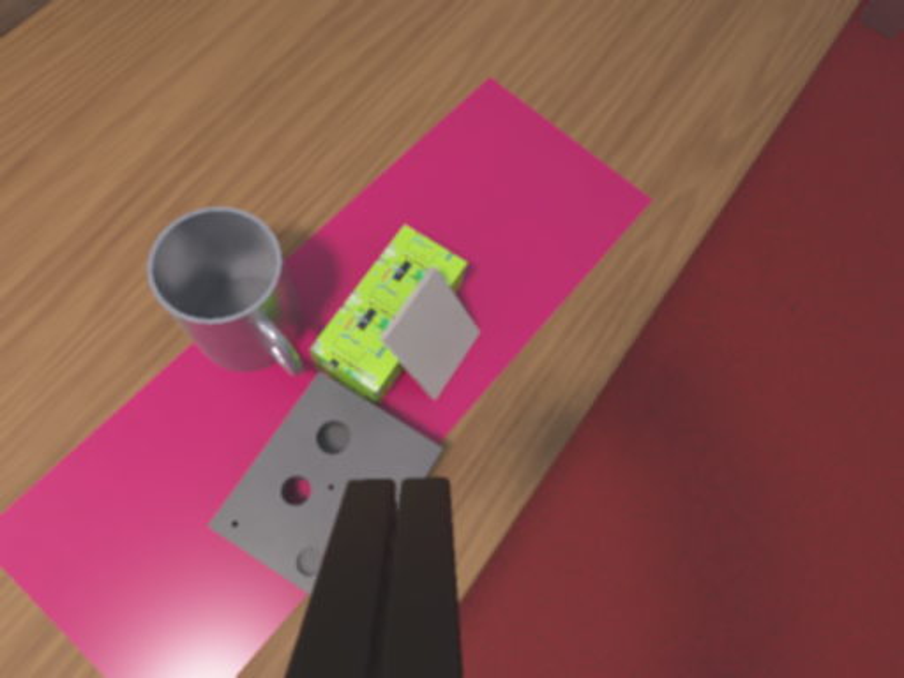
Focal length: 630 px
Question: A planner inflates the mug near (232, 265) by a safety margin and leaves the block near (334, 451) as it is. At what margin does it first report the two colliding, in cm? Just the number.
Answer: 1.1

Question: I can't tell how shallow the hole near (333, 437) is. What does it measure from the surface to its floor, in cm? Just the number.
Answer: 2.3

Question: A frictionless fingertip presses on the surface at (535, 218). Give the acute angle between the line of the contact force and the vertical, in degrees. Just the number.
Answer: 0

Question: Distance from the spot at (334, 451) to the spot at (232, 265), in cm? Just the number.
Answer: 17.5

